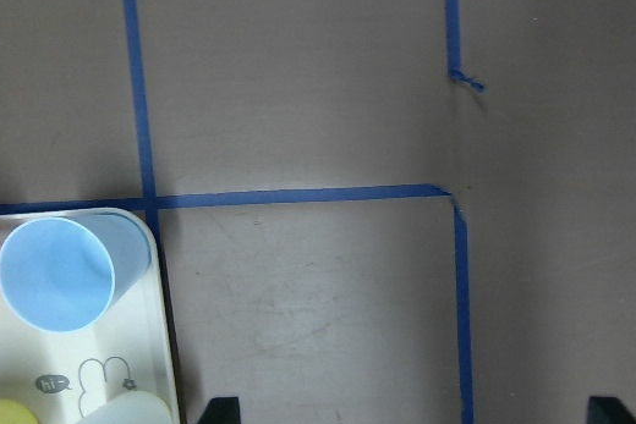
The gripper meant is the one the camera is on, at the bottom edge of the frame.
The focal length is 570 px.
Teleop check — nudging the hand 0.1 metres forward, would it still be short of the blue cup? Return a boolean. Answer: True
What left-right shift would put the TCP in line with the blue cup? I need it in m. Answer: Left by 0.246 metres
